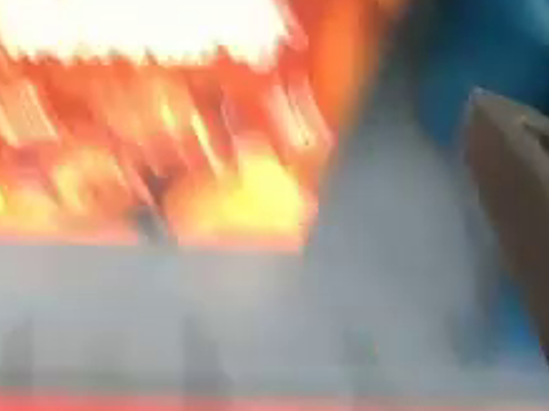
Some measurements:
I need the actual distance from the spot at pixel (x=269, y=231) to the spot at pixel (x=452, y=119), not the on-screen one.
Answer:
roughly 96 mm
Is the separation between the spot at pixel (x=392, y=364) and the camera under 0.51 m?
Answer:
yes
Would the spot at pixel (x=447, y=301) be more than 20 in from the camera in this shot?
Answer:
no
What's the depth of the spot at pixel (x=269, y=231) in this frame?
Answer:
roughly 284 mm
